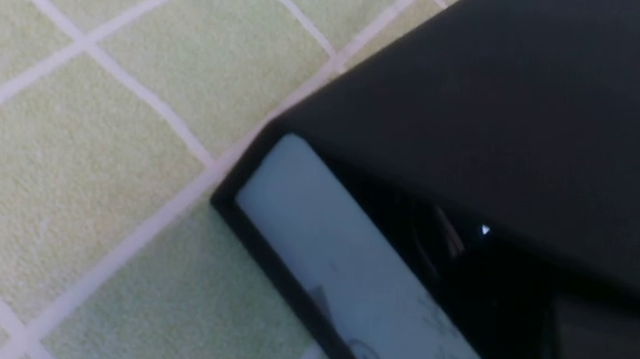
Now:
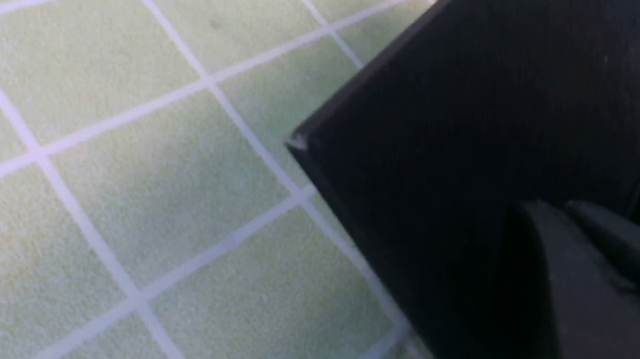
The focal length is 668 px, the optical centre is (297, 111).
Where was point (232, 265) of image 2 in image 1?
out of view
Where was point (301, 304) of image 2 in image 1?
[87, 156]
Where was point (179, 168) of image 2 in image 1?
out of view
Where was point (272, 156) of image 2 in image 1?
[47, 0]
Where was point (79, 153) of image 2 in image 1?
out of view
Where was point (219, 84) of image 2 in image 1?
out of view
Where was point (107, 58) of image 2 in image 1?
out of view
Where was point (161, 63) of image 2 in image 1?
out of view
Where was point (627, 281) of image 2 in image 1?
on the gripper
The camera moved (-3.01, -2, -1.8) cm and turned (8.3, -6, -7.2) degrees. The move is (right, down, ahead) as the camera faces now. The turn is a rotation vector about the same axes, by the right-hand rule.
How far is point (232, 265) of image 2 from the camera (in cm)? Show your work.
In image 1: out of view, so can't triangulate
Estimated depth ≈ 15.2 cm
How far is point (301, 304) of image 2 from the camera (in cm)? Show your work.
In image 1: (87, 156)
Lens distortion: small
Without the rotation = (87, 156) rotated by (-8.3, 6, 7.2) degrees = (149, 230)
Parallax in x = 149 - 301 = -152 px
Pixels from centre = 149 - 297 = -148 px
Depth = (focal length × move right - pixels from centre × move ahead) / parallax = (668 × (-3.01) - (-148) × (-1.8)) / (-152) = (-2010.68 - 266.4) / (-152) = -2277.08 / (-152) = 15.0 cm
